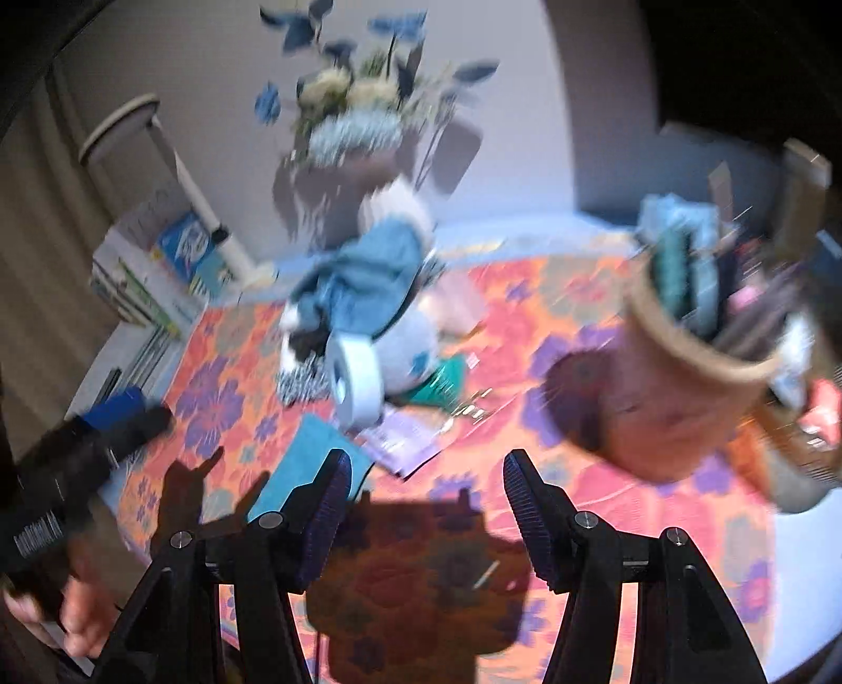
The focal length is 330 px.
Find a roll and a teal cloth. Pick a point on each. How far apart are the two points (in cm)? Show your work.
Roll: at (352, 366), depth ≈ 19.9 cm
Teal cloth: at (314, 440), depth ≈ 27.8 cm
Gap across the image ≈ 8.6 cm
Depth gap = 27.8 - 19.9 = 7.9 cm
Straight-line distance = √(gap across the image² + depth gap²) = √(8.6² + 7.9²) = 11.7 cm
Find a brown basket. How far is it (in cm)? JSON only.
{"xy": [677, 400], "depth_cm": 11.1}
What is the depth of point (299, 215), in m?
0.526
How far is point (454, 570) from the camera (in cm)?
18.1
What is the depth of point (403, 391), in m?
0.241
